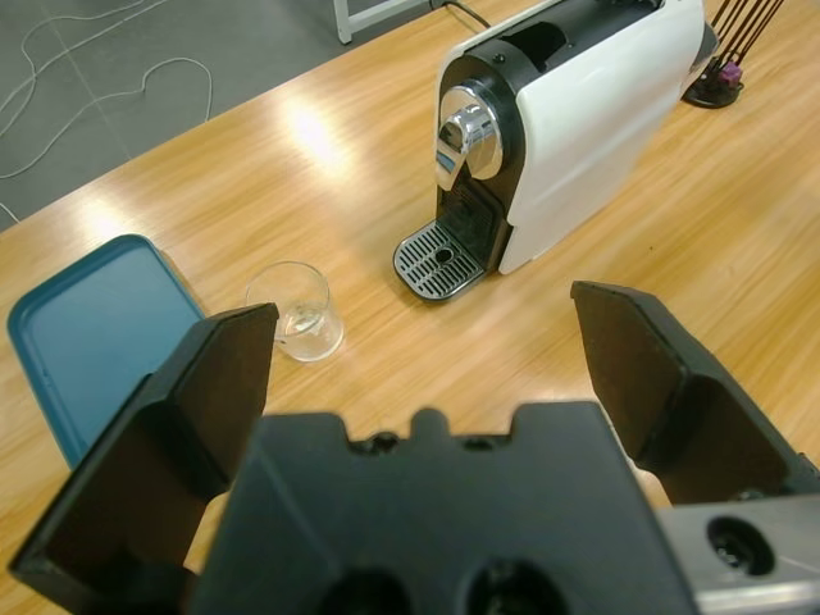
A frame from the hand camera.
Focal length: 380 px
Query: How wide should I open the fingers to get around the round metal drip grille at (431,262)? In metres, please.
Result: To fit around the round metal drip grille at (431,262), the fingers should spread 0.081 m.
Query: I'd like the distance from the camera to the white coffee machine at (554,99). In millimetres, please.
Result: From the viewpoint of this photo, the white coffee machine at (554,99) is 241 mm away.
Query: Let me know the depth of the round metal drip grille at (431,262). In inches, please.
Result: The round metal drip grille at (431,262) lies at roughly 15.9 in from the camera.
